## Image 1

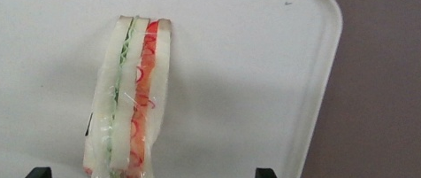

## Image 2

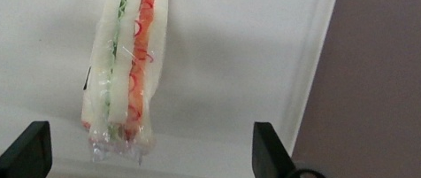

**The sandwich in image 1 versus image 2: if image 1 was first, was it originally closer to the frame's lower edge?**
yes

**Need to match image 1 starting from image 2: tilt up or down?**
up

